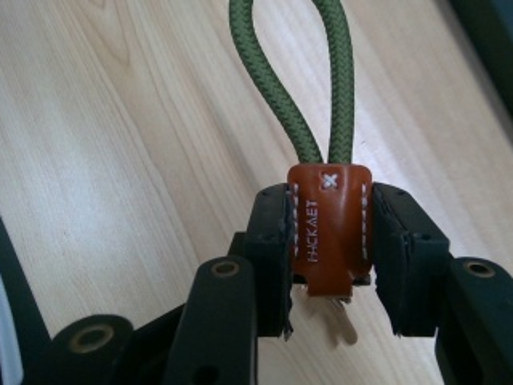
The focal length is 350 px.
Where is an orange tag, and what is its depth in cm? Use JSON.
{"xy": [331, 188], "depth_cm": 9.4}
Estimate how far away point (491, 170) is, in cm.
19.1
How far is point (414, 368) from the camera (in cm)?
18.1
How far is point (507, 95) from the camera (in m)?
0.190
